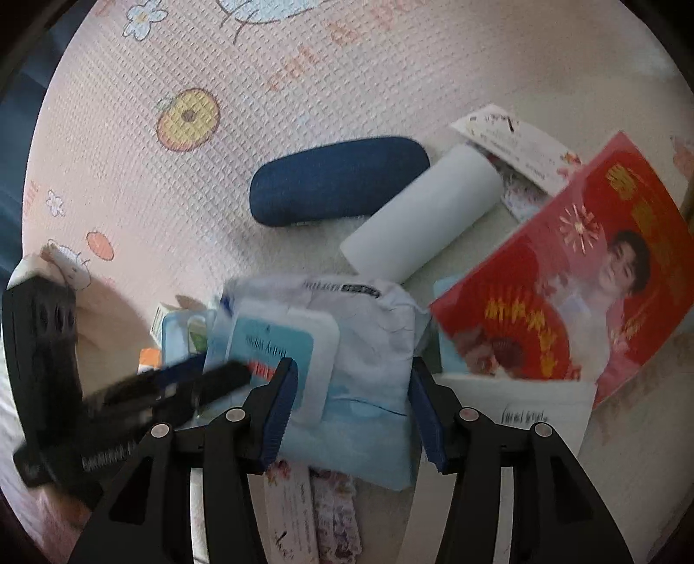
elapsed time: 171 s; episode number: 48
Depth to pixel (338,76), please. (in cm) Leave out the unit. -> 15.9
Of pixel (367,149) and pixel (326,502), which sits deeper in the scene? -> pixel (367,149)
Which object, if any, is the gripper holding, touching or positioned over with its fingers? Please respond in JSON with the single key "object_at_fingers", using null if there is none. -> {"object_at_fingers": "white and light blue plastic packet"}
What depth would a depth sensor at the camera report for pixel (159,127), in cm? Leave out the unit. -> 15.8
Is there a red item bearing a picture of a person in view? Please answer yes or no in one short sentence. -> Yes, a red item bearing a picture of a person is in view.
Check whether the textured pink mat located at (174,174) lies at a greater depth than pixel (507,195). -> yes
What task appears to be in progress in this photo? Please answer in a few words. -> Picking up assorted small items
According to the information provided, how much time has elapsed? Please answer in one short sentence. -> The elapsed time is 171 s.
